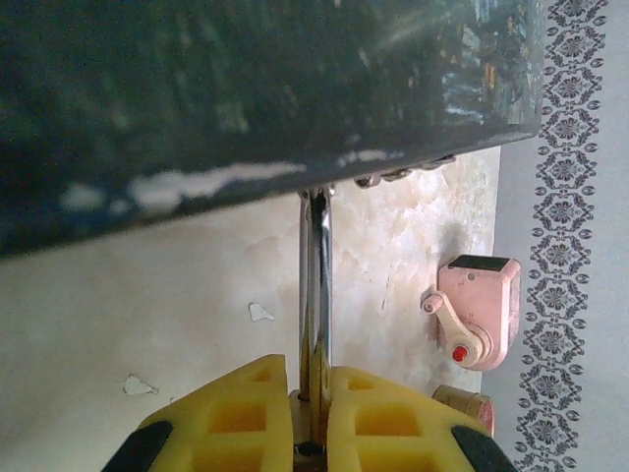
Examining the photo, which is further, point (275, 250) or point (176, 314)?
point (275, 250)

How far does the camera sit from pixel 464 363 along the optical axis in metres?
0.302

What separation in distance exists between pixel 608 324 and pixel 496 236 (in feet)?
0.575

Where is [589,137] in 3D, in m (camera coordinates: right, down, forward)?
(0.386, -0.140, 0.525)

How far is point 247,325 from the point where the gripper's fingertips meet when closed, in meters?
0.059

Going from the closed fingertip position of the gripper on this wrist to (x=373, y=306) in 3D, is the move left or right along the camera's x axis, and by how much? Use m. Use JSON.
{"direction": "right", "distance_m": 0.039}

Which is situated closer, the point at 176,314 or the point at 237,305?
the point at 176,314

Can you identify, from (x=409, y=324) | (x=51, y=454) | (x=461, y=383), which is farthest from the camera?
(x=461, y=383)

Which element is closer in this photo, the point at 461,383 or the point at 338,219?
the point at 338,219

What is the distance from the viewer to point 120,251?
0.106 meters

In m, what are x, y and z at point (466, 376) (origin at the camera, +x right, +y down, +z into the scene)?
(0.177, 0.153, 0.430)

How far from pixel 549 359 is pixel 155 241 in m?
0.575

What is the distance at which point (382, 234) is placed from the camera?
238 millimetres

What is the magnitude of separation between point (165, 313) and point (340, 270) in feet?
0.333

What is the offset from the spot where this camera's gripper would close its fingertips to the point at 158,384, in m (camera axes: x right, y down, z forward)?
(-0.047, 0.010, 0.024)

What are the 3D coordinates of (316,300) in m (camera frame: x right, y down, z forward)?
(0.002, 0.013, 0.080)

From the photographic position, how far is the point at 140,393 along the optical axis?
11.3 centimetres

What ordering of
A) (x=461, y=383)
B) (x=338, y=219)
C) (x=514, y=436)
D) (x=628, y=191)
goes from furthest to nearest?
(x=514, y=436)
(x=628, y=191)
(x=461, y=383)
(x=338, y=219)

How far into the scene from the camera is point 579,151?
1.738ft

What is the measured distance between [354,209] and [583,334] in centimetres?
47.0

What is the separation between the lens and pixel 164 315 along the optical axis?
118mm

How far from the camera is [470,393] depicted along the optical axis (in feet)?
1.109

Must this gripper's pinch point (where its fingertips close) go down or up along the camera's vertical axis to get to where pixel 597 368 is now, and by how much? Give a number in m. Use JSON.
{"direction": "down", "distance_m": 0.131}

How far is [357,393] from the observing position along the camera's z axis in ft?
0.240

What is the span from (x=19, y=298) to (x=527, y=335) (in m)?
0.599

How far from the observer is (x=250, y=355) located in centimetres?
14.9
